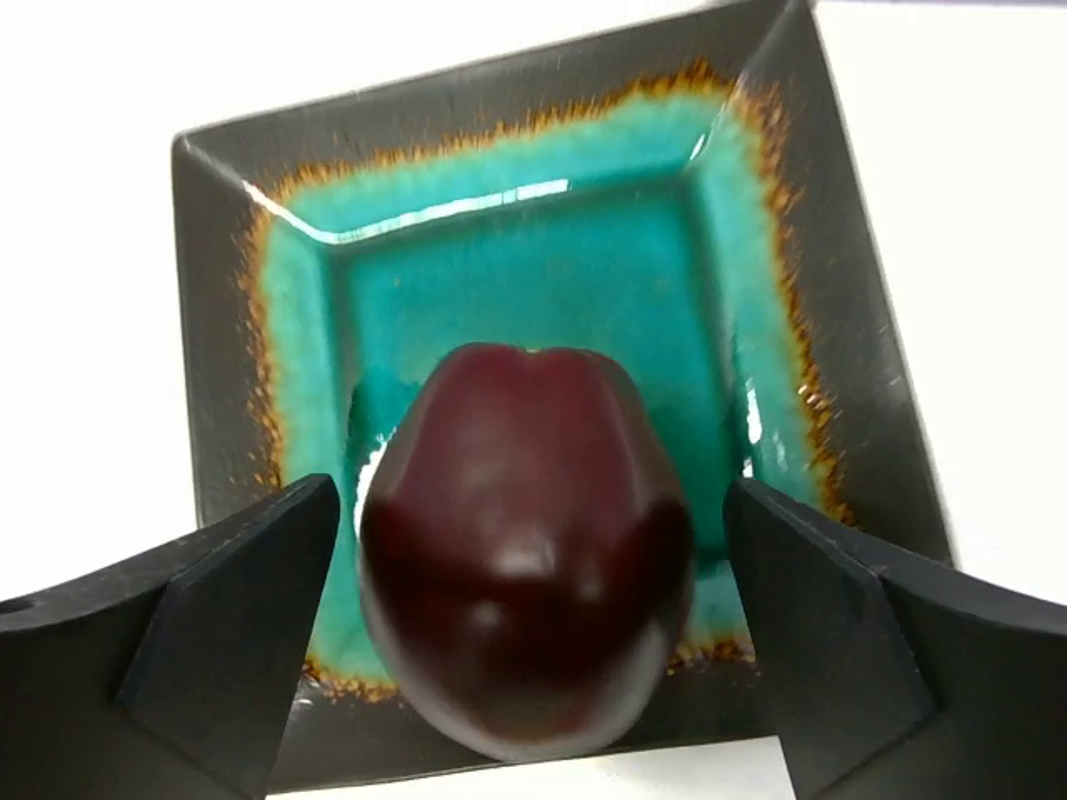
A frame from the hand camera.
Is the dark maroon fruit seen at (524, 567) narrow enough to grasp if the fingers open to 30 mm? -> no
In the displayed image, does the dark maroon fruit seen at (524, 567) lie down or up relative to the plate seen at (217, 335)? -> down
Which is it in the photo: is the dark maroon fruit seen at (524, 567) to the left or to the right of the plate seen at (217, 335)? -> right
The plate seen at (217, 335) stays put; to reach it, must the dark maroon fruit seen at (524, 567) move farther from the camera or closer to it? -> farther
